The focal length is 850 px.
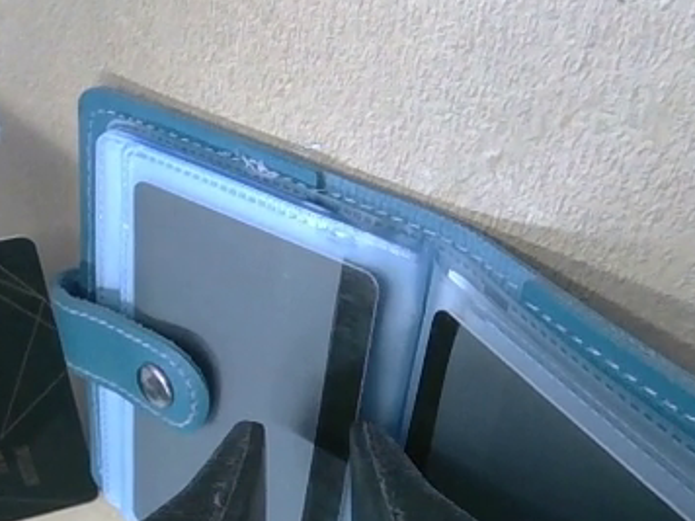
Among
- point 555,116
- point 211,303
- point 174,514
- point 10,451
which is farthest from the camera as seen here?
point 10,451

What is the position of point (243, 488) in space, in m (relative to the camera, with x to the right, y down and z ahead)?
(-0.014, 0.030, 0.110)

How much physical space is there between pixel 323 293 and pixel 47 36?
0.279 ft

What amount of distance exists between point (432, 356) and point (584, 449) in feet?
0.09

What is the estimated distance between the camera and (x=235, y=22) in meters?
0.15

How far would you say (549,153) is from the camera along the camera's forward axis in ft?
0.40

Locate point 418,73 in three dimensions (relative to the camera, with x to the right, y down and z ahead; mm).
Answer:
(10, -27, 130)

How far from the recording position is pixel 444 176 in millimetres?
133

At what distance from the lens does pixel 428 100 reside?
0.428 feet

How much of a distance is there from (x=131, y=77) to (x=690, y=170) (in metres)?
0.10

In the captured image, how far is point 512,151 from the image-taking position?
0.12 m

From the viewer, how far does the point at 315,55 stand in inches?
5.50

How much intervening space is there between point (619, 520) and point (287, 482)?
0.07 m

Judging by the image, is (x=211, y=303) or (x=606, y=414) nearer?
(x=606, y=414)

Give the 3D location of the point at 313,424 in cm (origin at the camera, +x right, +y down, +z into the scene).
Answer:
(-0.6, 2.9, 14.8)

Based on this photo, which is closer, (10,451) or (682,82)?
(682,82)

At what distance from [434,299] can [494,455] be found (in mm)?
25

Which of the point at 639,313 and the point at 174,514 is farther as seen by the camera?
the point at 639,313

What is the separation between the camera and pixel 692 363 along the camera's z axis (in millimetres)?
118

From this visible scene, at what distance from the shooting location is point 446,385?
12.8 centimetres

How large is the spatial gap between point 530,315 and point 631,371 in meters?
0.02

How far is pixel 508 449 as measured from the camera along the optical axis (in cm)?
12.2

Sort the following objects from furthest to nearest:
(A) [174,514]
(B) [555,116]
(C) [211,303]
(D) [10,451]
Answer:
(D) [10,451] → (C) [211,303] → (B) [555,116] → (A) [174,514]
